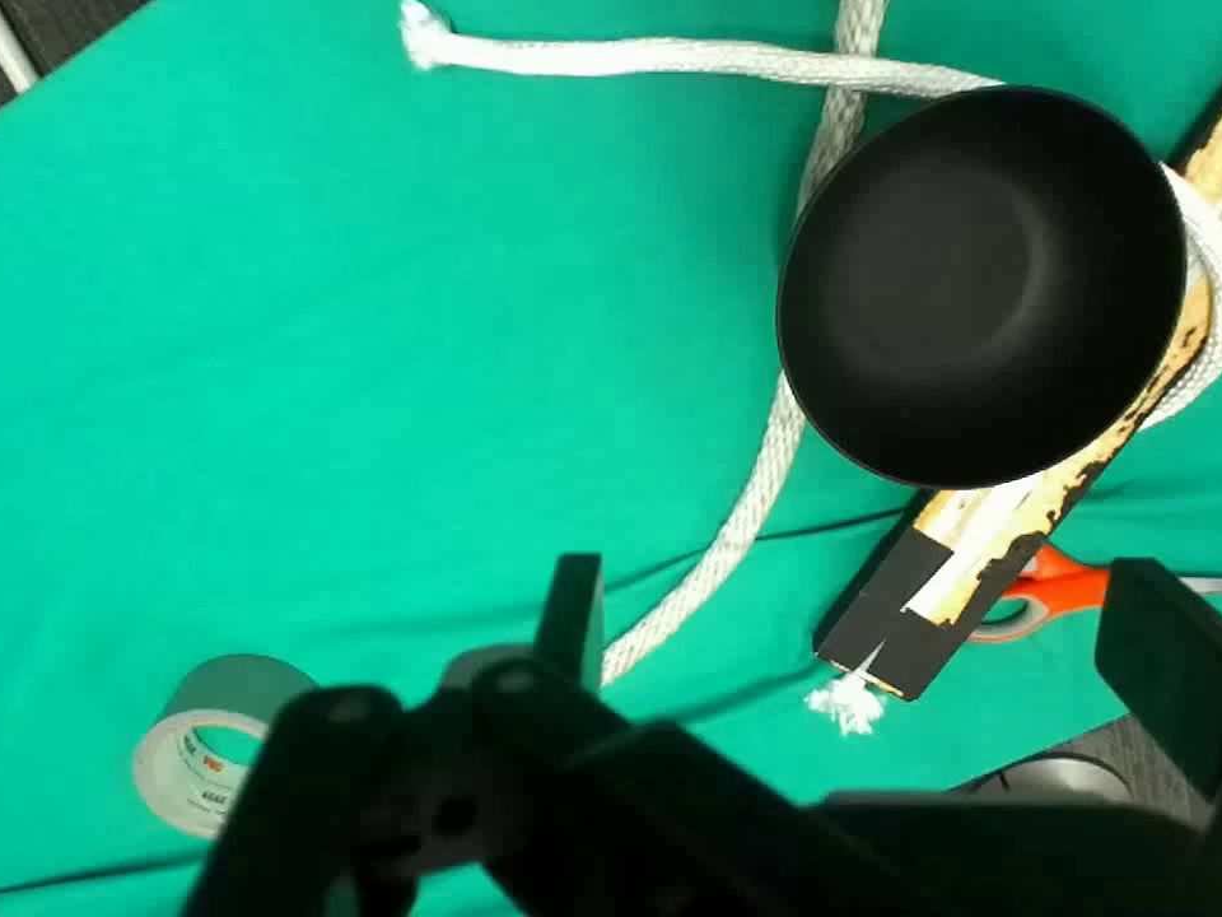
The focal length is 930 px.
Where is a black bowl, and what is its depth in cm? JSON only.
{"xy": [984, 282], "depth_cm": 44.6}
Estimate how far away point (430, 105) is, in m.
0.413
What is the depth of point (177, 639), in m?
0.540
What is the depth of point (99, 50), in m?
0.398
